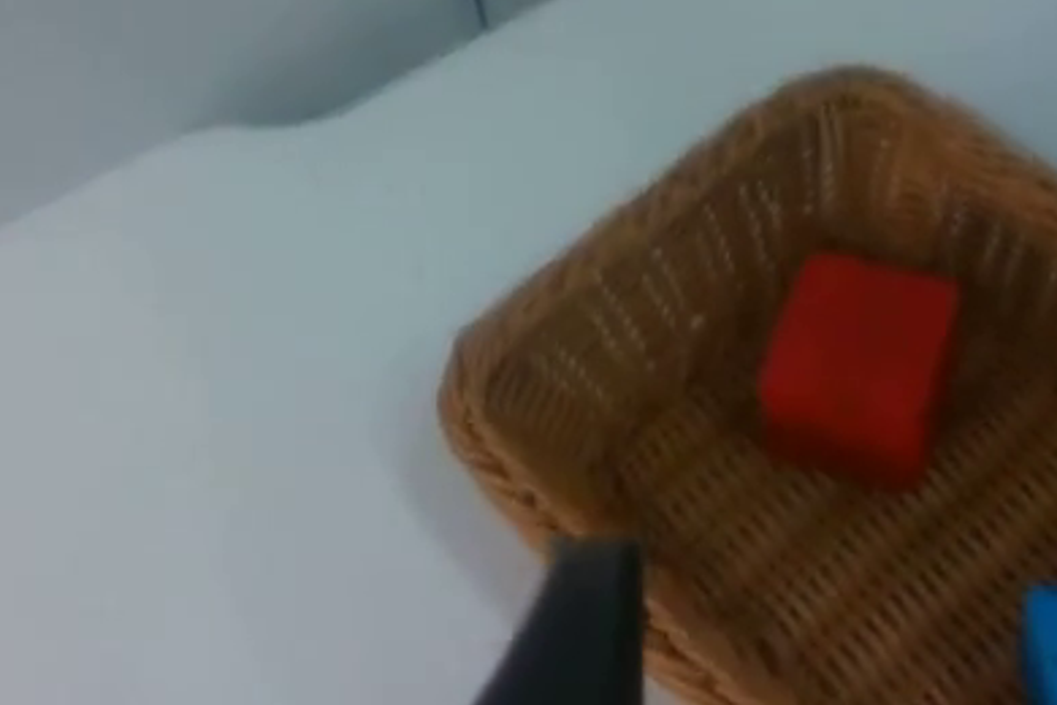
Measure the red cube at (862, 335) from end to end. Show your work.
Real span: about 6.6 cm
Edge pixels: (829, 469), (881, 262)
Span in the image = sqrt((881 - 829)^2 + (469 - 262)^2) = 213 px
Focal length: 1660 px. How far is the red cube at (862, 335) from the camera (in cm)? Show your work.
Depth = focal length * real span / span in the image = 1660 * 6.6 / 213 = 51.4 cm
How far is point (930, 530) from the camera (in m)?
0.505
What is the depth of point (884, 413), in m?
0.475
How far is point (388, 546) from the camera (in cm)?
54.2
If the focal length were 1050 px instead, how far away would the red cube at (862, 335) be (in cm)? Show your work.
Depth = focal length * real span / span in the image = 1050 * 6.6 / 213 = 32.5 cm
